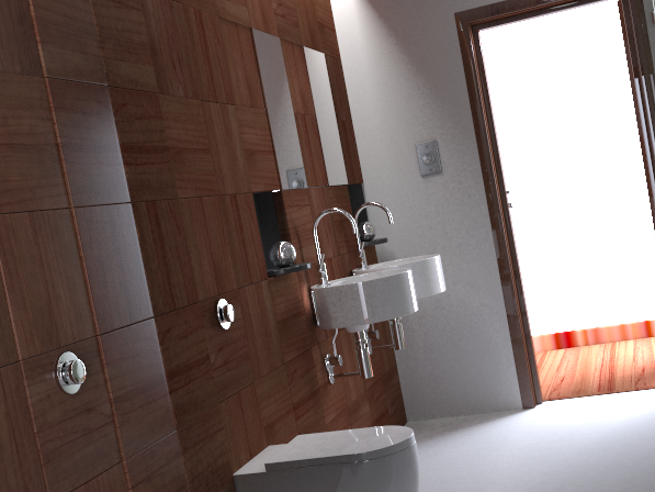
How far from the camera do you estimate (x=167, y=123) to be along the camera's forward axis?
260cm

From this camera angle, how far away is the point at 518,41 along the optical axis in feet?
7.60

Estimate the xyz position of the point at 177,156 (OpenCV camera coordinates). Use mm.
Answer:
(-400, -237, 2598)

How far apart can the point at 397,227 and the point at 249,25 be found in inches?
25.2

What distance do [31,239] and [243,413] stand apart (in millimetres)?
762

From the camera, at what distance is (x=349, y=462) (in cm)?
253

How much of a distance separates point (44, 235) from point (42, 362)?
0.98 feet

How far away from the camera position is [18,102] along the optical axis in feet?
7.33

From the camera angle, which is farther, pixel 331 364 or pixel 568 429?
pixel 331 364

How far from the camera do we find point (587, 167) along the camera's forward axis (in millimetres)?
2295

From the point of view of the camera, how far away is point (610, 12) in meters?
2.25

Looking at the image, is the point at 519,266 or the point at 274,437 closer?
the point at 519,266

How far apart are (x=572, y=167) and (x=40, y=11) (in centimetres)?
133

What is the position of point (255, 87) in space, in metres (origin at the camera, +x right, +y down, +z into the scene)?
(-0.19, -0.41, 2.52)

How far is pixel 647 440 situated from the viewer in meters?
2.30

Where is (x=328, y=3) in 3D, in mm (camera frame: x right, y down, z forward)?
(2, -600, 2444)

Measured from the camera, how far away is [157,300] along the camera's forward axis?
2.65 metres

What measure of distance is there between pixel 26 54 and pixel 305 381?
106 centimetres

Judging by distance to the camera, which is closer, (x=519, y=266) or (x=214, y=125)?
(x=519, y=266)

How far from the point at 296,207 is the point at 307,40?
0.42m

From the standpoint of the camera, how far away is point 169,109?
259cm
